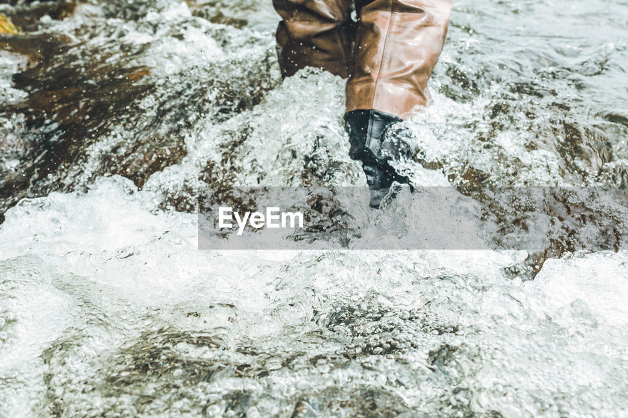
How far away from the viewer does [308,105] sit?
209 centimetres

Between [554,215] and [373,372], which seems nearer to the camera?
[373,372]

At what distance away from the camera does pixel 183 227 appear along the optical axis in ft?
5.78

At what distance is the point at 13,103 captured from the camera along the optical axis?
2.39 metres

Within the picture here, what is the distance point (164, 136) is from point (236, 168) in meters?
0.39

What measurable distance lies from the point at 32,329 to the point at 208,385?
19.8 inches

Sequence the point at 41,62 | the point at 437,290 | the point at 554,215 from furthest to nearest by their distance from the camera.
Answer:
the point at 41,62 > the point at 554,215 > the point at 437,290

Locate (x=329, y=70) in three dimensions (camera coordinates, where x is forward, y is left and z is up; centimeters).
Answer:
(213, -6, 57)

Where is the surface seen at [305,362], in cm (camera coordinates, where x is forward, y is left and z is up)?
(110, 2, -33)

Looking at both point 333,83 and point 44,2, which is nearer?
point 333,83

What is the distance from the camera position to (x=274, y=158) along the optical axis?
197 cm

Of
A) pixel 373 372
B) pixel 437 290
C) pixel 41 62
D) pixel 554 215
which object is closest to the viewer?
pixel 373 372

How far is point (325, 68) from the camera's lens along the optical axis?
6.99 feet

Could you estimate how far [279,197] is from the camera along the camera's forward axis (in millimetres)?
1833

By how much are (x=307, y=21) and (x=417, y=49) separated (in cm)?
51

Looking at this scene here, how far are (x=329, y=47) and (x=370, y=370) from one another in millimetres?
1417

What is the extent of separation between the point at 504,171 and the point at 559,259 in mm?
425

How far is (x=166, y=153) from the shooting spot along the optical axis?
6.79 feet

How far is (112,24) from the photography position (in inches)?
141

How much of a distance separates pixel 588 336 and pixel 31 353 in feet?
4.20

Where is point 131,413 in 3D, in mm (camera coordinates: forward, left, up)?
(967, 342, -385)

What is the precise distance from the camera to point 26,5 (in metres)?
4.25

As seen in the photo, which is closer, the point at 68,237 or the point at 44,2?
the point at 68,237
